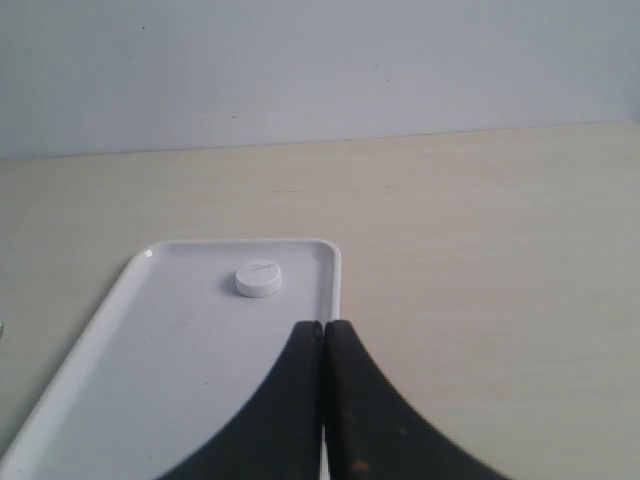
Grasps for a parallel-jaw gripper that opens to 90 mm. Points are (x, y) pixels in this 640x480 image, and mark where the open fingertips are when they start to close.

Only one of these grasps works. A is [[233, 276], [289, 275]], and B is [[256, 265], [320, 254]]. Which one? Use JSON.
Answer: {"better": "A", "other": "slips"}

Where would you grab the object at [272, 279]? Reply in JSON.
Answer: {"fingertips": [[224, 288], [293, 276]]}

